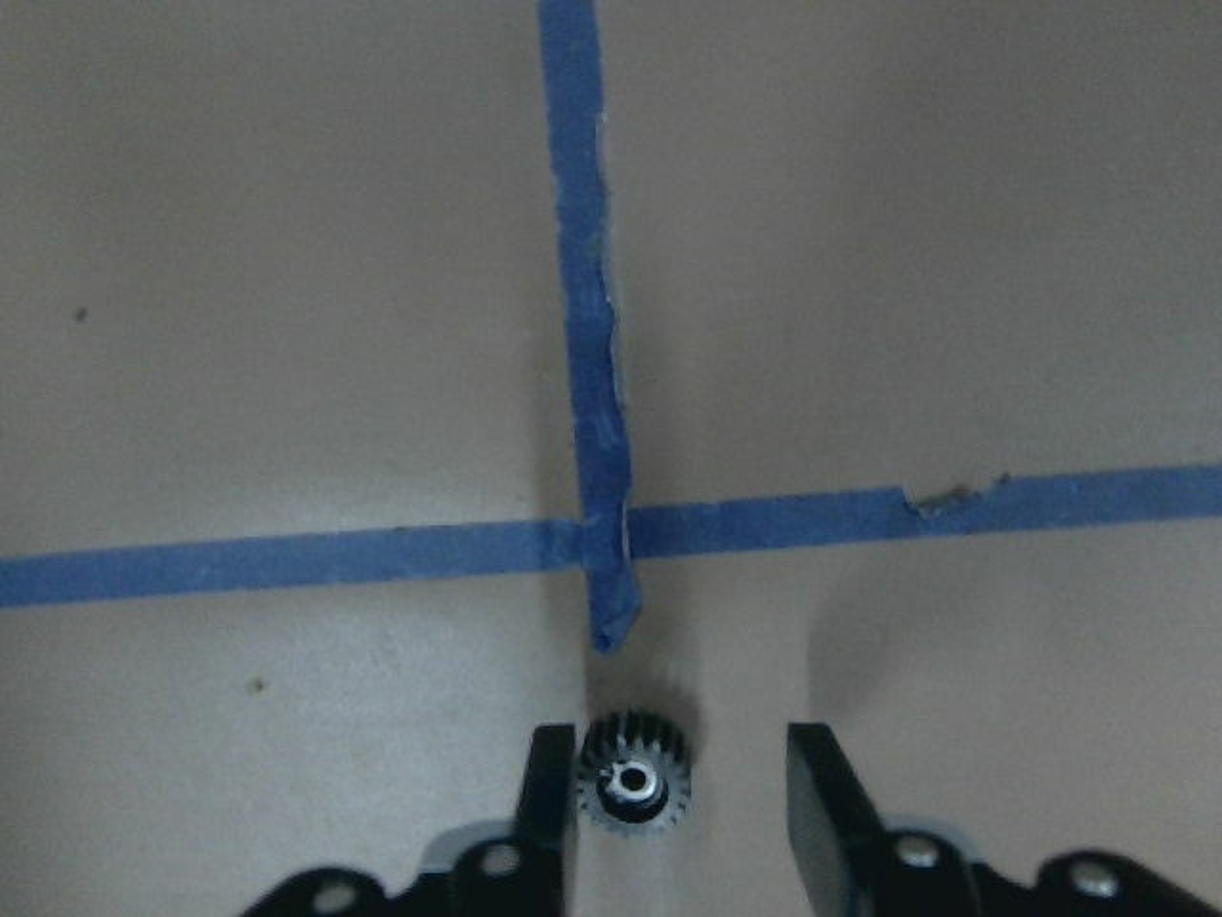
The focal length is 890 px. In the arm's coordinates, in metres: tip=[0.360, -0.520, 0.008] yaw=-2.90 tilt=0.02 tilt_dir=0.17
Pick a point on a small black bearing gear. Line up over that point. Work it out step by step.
Small black bearing gear: at (634, 765)
Spot straight below the gripper: (678, 764)
Error right in the picture: about -0.008 m
Error up in the picture: about 0.000 m
Picture right, in the arm's axes = (cos(yaw), sin(yaw)) = (cos(-2.90), sin(-2.90)) = (-0.971, -0.239)
Picture up, in the arm's axes = (-sin(yaw), cos(yaw)) = (0.239, -0.971)
Move = error right * picture right + error up * picture up = -0.008 * (-0.971, -0.239) + 0.000 * (0.239, -0.971) = (0.008, 0.002) m
New position = tip + move = (0.360, -0.520) + (0.008, 0.002) = (0.368, -0.518) m
Distance to move = sqrt(0.008^2 + 0.002^2) = 0.008 m
Lined up before moving (within 0.02 m)? 0.008 < 0.02, so yes
